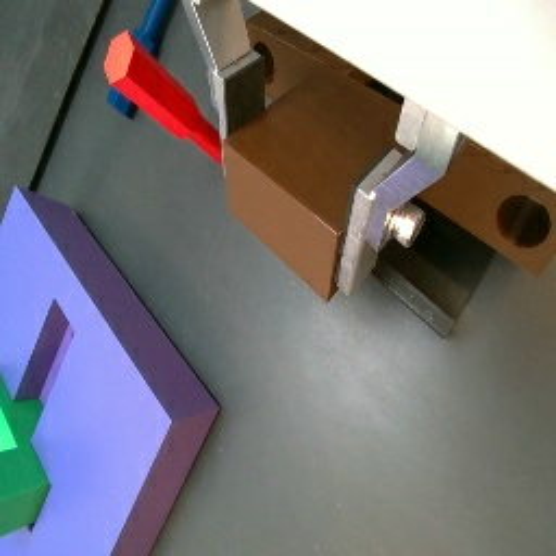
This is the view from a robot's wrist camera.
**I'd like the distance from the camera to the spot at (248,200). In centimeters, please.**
It's 15.7cm away.

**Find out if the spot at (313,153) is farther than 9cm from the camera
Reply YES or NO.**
YES

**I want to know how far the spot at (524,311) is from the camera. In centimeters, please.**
17.3cm.

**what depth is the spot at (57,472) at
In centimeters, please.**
It's 23.7cm away.

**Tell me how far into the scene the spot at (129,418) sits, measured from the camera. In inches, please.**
Somewhere near 8.4in.

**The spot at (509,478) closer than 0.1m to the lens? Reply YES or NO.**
NO

